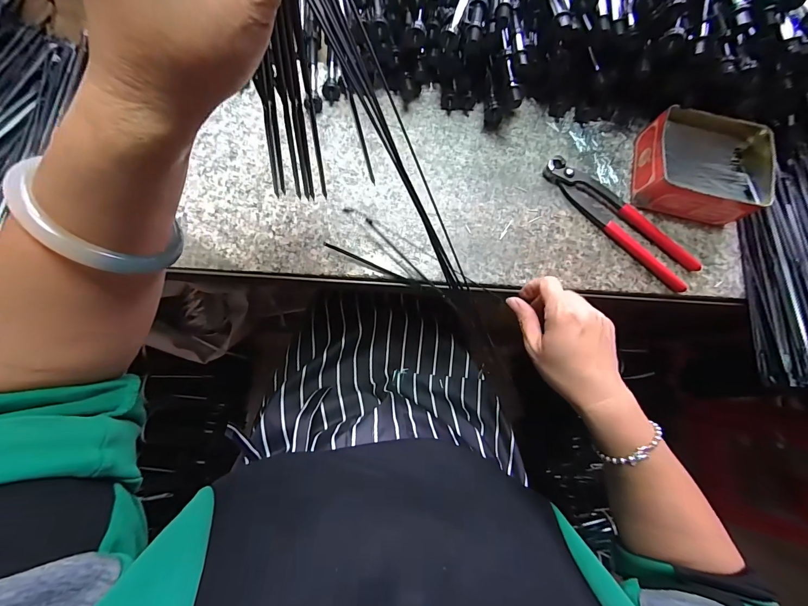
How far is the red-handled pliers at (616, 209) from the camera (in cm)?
37.1
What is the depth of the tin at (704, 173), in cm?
36.8
